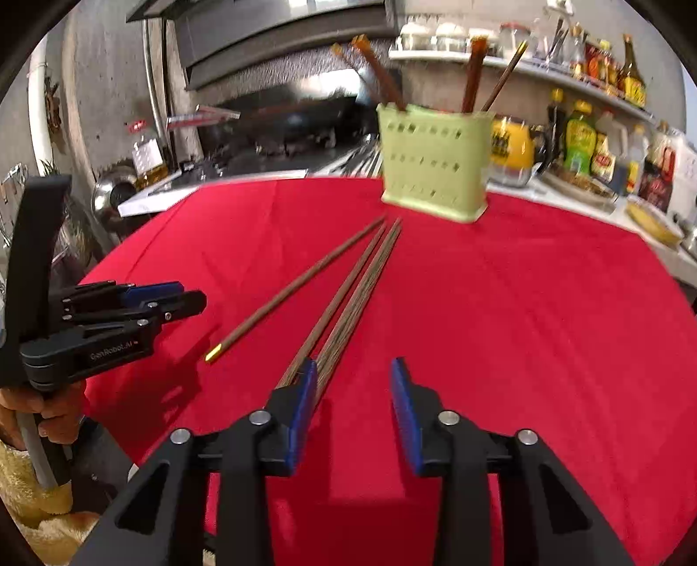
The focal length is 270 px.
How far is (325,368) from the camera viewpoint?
0.532ft

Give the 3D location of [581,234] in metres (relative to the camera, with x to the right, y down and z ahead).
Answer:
(0.324, -0.074, 0.270)

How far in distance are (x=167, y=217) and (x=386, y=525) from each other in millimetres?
602

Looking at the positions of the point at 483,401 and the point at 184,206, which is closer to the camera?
the point at 483,401

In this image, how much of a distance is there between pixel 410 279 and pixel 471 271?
0.198 ft

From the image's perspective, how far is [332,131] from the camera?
2.137 feet

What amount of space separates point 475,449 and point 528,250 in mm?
264

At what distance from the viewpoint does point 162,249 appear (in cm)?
34.5

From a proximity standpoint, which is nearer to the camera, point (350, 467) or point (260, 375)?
point (350, 467)

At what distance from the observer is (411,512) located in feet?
0.304

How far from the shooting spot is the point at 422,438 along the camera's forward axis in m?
0.067

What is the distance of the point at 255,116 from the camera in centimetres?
51.8

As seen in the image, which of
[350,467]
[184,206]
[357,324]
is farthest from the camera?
[184,206]

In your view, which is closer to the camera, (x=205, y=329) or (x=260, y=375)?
(x=260, y=375)

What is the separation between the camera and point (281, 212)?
370 mm

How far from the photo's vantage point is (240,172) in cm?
61.2

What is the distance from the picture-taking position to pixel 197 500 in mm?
48

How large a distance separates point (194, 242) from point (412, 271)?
0.300 m

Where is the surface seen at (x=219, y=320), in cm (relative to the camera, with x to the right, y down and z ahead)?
(-11.0, 3.1, 21.1)

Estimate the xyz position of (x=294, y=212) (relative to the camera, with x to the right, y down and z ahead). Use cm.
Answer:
(-7.5, -9.9, 36.5)

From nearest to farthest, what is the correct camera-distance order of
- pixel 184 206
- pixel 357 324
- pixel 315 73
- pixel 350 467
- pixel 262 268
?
pixel 350 467 → pixel 357 324 → pixel 262 268 → pixel 184 206 → pixel 315 73

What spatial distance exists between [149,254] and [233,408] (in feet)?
1.104

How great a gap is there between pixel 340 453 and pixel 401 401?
0.060m
